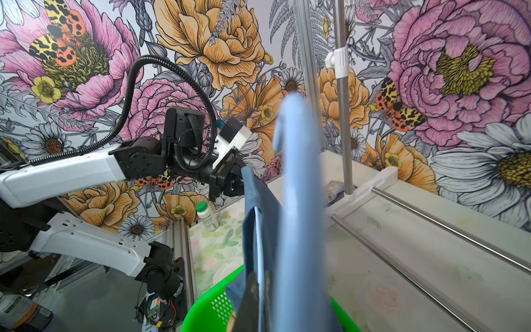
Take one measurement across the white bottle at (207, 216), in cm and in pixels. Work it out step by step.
True size ~ 10.9 cm
Endpoints: (199, 203), (215, 229)
Size in pixels = sqrt((215 - 199)**2 + (229 - 203)**2) = 31 px
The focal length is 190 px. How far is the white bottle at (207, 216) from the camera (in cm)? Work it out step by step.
Depth = focal length * true size / size in pixels = 190 * 10.9 / 31 = 66.8 cm
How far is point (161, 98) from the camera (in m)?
0.591
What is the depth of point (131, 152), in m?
0.333
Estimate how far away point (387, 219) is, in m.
0.510
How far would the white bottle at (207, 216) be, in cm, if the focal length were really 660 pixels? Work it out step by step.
Depth = focal length * true size / size in pixels = 660 * 10.9 / 31 = 232.1 cm
